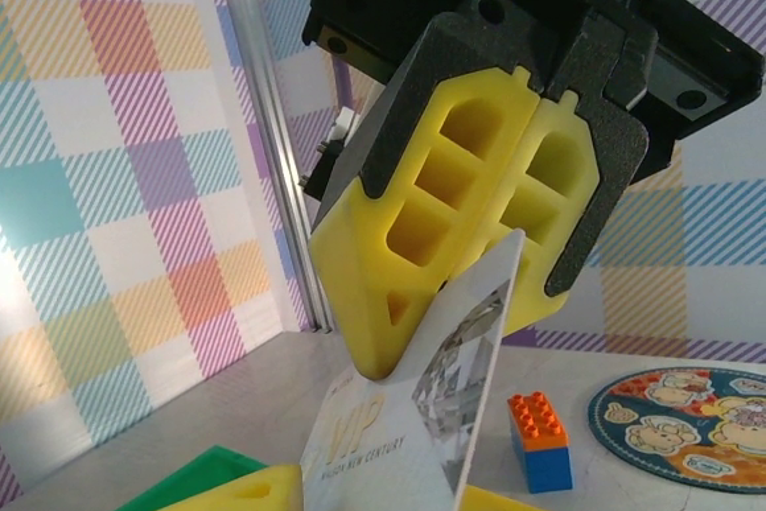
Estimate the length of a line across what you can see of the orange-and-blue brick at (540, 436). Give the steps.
Physical span ≈ 7.7 cm
Opposite edges: (534, 393), (548, 492)
Apparent span = √((548 - 534)² + (492 - 393)²) = 100 px
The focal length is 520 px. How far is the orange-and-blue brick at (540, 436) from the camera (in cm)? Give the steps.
Distance = focal length × physical span / apparent span = 520 × 7.7 / 100 = 40.0 cm
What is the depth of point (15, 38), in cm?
57.3
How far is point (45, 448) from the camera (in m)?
0.598
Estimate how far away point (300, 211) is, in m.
0.876
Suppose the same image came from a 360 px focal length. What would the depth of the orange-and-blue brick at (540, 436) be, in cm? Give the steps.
Distance = focal length × physical span / apparent span = 360 × 7.7 / 100 = 27.7 cm
